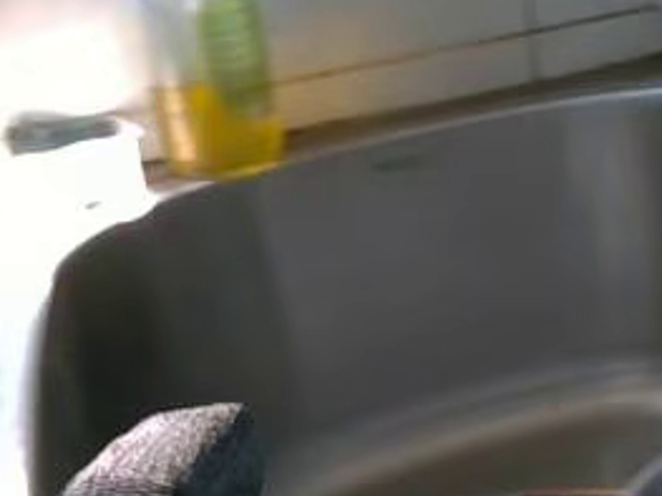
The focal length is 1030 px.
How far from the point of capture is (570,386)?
2.106ft

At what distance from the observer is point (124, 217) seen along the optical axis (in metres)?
0.542

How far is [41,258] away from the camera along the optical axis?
496mm

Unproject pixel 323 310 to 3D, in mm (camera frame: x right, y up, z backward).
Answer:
(-3, -38, -613)

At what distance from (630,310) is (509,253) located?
0.085 m

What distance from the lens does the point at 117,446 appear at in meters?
0.088

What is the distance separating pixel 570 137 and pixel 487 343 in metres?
0.136

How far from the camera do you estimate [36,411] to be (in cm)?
32.4

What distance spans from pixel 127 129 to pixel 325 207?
0.387 ft

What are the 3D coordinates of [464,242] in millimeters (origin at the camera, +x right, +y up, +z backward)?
(82, 3, -626)

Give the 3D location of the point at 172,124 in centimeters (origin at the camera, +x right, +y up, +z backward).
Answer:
(-8.6, 6.7, -58.5)

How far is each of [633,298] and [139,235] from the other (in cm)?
30.0

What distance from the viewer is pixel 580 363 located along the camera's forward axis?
25.39 inches

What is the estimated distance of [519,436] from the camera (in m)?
0.624

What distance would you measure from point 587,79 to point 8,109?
1.166ft

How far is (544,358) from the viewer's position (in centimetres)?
64.9

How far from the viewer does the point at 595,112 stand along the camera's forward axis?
61.6cm

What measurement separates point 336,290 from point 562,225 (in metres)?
0.145
